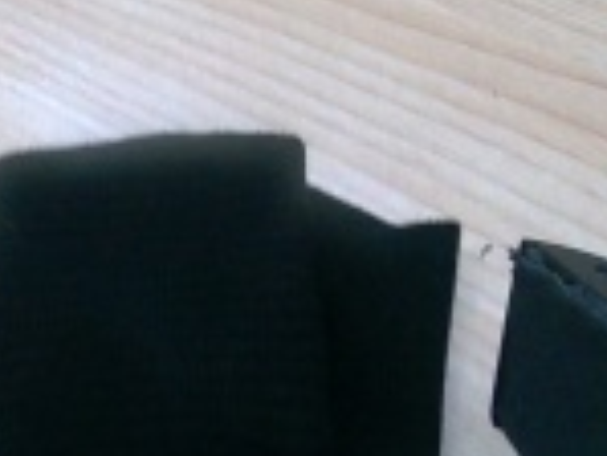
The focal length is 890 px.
Give the pixel coordinates of a folded black cloth. (Use null if it's out of view.)
(193, 405)
Let me know the depth of point (507, 140). I need it in mm. Digits only.
207
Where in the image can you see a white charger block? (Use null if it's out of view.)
null
